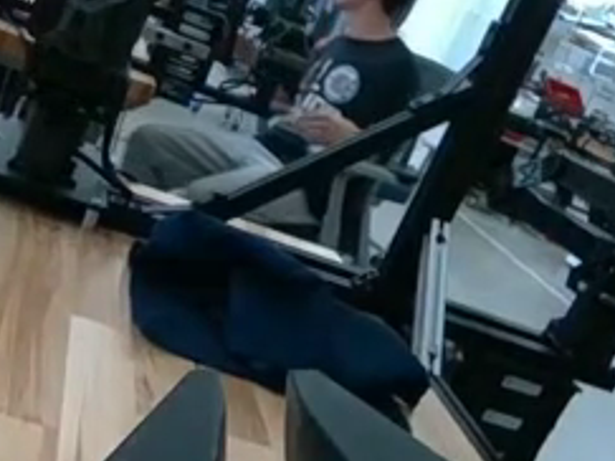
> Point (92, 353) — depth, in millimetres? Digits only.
515
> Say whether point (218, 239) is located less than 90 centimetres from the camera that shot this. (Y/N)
Y
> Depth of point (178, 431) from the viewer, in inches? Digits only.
3.3
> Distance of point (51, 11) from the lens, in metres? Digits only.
0.526
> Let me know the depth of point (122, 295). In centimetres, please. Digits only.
62.0
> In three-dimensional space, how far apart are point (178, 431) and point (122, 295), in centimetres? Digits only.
55.3
